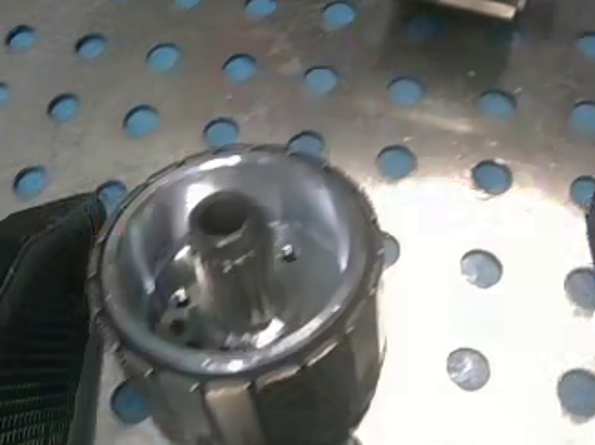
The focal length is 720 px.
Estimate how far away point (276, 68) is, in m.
0.123
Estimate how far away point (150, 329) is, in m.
0.080
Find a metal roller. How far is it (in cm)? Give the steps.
Position in the image: (238, 267)
Edges: (93, 305), (374, 311)
Span in pixels = √((374 − 93)² + (311 − 305)²) = 281 px
Physical span ≈ 3.2 cm
Distance = focal length × physical span / span in pixels = 720 × 3.2 / 281 = 8.2 cm
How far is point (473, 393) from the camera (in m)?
0.093
